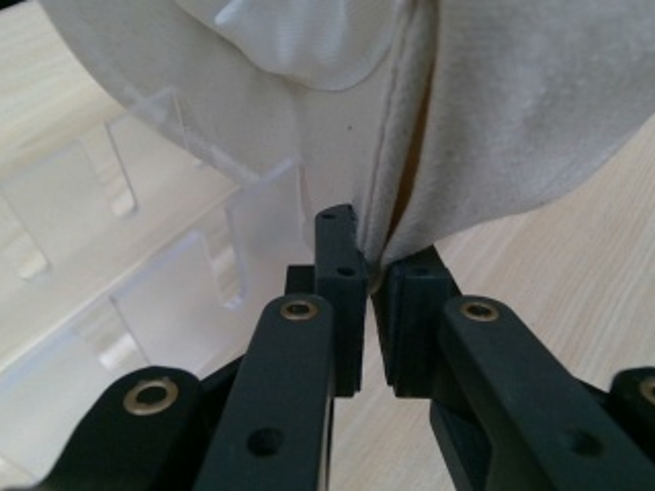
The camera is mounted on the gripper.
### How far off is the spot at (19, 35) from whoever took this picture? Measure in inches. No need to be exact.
~13 in

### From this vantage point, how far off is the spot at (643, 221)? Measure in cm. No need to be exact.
~21 cm

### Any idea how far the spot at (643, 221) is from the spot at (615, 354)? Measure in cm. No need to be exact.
~8 cm

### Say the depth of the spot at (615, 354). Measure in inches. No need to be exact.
~7 in

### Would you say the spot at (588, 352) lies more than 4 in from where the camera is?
yes

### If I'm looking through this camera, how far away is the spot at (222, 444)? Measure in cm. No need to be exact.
~5 cm

